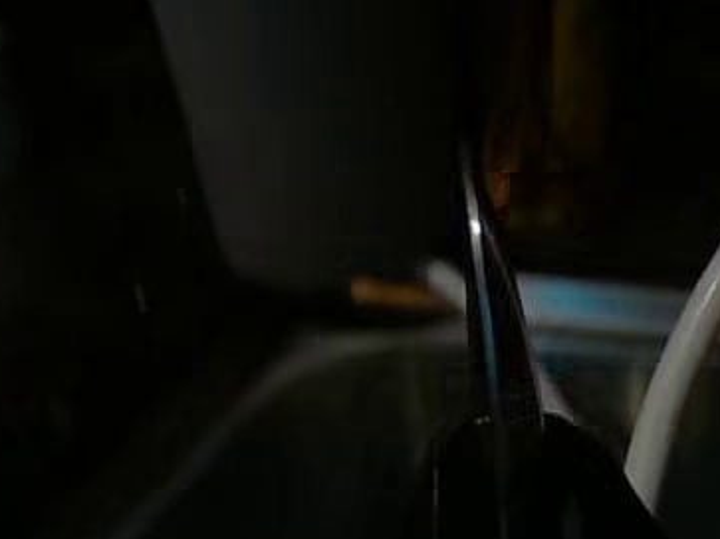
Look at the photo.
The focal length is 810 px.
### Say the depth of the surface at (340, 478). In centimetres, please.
35.6 cm.

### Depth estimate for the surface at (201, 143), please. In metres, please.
0.348 m.

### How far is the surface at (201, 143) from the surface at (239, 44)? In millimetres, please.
56 mm.

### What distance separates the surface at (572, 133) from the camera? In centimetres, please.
34.2 cm.

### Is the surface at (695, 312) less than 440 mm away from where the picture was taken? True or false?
True.

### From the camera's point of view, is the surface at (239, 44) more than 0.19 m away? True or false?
True.

